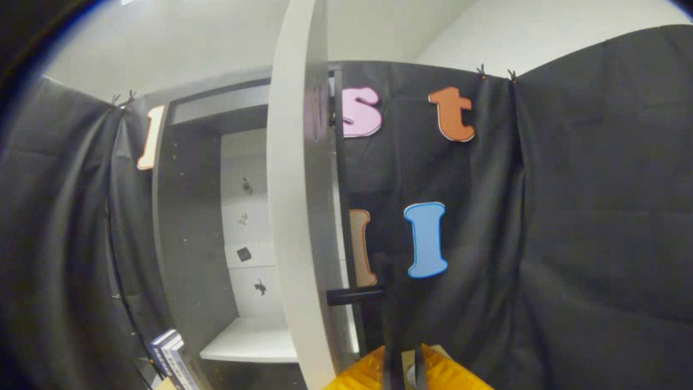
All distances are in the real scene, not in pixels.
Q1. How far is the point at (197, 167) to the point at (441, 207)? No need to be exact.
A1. about 80 cm

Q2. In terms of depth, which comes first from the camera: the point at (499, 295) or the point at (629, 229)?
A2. the point at (629, 229)

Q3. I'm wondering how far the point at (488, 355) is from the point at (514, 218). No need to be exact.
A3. about 70 cm

